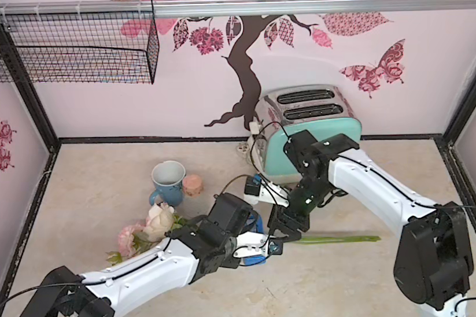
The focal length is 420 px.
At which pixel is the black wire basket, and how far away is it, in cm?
(48, 45), 122.7 cm
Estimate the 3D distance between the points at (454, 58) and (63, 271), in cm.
107.7
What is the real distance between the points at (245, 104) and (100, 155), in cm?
44.0
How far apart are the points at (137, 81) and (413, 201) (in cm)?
59.7
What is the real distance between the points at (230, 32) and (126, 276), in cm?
70.8
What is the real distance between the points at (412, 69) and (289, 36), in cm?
36.0
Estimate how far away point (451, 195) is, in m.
1.111
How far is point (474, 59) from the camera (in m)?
1.104
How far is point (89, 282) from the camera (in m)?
0.495
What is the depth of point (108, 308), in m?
0.463
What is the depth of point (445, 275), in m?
0.576
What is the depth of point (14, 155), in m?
1.071
